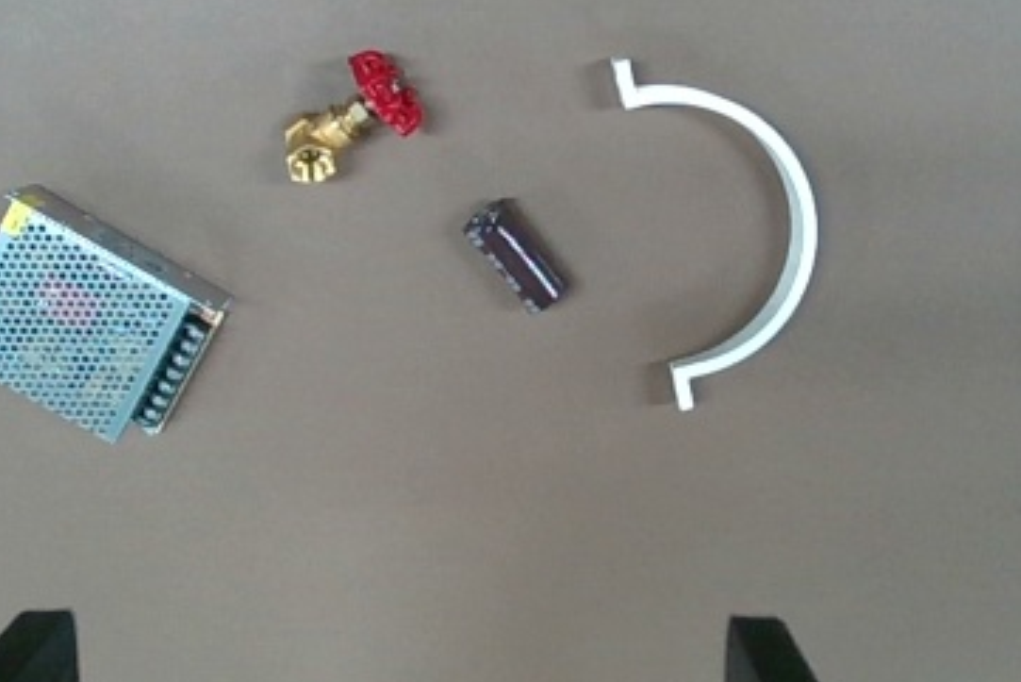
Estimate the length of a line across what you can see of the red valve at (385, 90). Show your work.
Actual span ≈ 4.8 cm
Edge pixels: (358, 54), (414, 129)
Span in the image = √((414 − 358)² + (129 − 54)²) = 94 px
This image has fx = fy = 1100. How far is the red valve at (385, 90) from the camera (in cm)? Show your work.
Distance = focal length × actual span ÷ span in the image = 1100 × 4.8 ÷ 94 = 56.2 cm
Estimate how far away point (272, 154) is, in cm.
61.4
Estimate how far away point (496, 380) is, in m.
0.639
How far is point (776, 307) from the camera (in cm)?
60.5
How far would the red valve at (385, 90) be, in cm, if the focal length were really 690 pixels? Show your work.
Distance = focal length × actual span ÷ span in the image = 690 × 4.8 ÷ 94 = 35.2 cm
